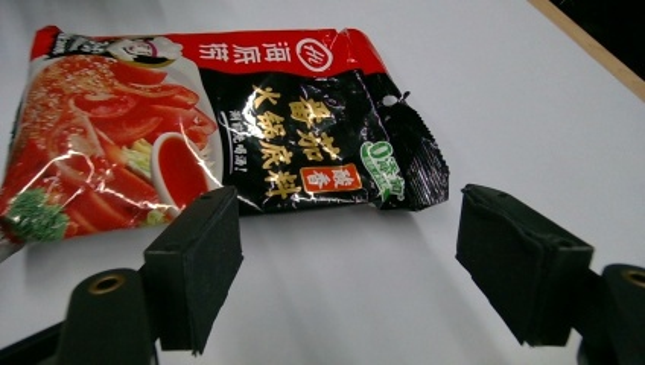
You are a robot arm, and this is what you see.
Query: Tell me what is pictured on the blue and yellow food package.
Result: The package is actually red and black, and it pictures sliced tomatoes with a white spoon of red sauce.
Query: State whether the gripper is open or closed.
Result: The gripper is open, with a wide gap between its two fingers.
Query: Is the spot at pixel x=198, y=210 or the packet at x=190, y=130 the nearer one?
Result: The nearer one is the spot at pixel x=198, y=210.
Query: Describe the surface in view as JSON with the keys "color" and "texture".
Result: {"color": "white", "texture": "smooth"}
